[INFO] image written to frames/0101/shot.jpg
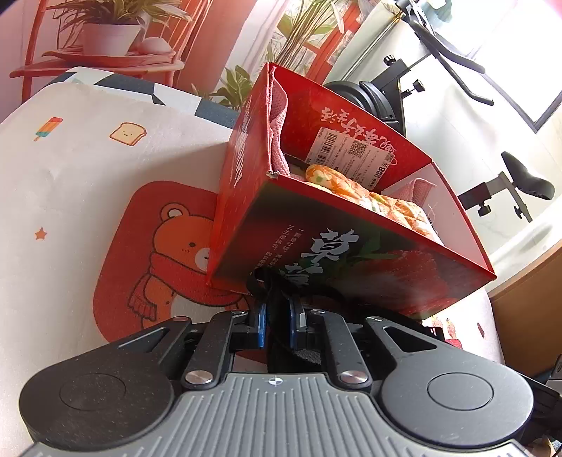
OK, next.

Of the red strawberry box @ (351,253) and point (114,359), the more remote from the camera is the red strawberry box @ (351,253).
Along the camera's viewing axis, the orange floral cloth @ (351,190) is 29.9 cm out.
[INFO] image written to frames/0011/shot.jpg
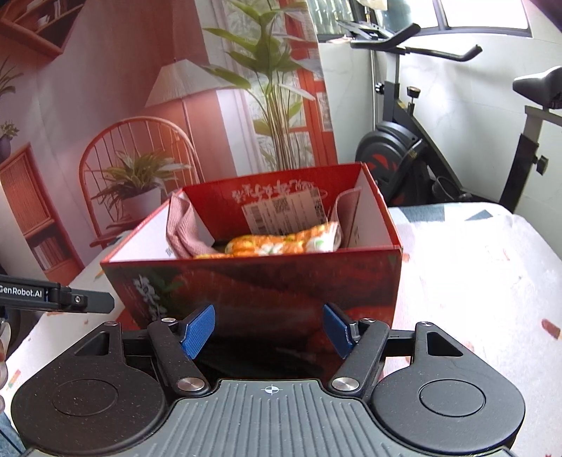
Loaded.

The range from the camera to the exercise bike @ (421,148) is 78.4 cm.
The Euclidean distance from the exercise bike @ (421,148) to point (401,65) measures 55.4 cm.
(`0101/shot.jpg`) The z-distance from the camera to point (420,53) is 72.3 cm.
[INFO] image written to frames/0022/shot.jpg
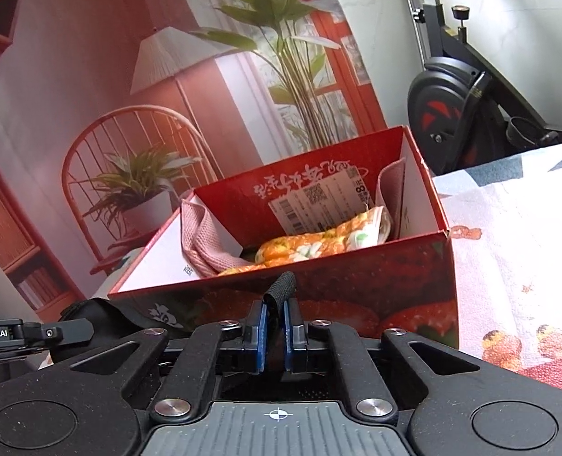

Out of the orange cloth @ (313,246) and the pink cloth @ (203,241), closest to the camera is the orange cloth.
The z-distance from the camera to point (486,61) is 75.5 cm.
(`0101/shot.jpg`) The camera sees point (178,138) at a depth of 30.8 cm.
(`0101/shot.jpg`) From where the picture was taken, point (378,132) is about 33.5 cm away.
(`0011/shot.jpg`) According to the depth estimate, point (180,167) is 79.5 cm from the camera.
